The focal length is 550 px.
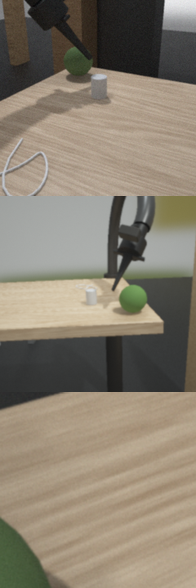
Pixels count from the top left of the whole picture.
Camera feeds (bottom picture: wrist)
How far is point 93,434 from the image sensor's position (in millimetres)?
199

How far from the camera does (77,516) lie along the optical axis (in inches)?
7.33

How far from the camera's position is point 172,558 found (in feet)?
0.613

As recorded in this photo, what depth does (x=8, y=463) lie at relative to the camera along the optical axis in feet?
0.619
